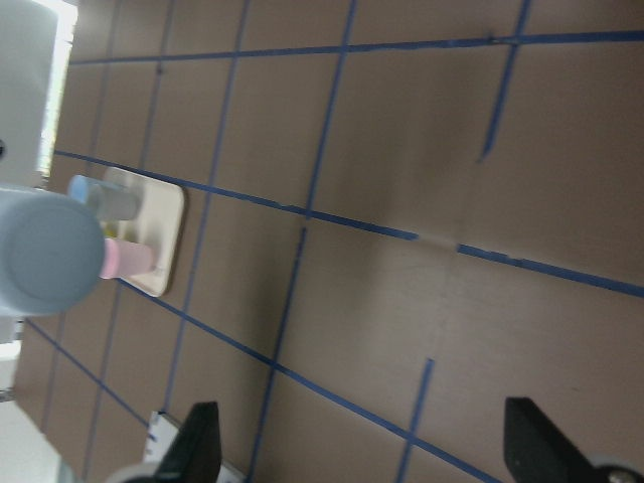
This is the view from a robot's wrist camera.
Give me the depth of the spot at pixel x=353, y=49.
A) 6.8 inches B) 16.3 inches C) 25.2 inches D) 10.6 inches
C)
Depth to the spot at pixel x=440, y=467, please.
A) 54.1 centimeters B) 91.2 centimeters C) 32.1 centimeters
A)
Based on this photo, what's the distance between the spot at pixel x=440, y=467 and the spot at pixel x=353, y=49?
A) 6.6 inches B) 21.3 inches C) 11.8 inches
B)
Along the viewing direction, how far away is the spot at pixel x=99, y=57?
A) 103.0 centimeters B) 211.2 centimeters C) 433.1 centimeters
A)
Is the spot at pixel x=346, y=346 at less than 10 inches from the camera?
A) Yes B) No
B)
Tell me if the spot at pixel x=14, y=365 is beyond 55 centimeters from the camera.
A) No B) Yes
B)
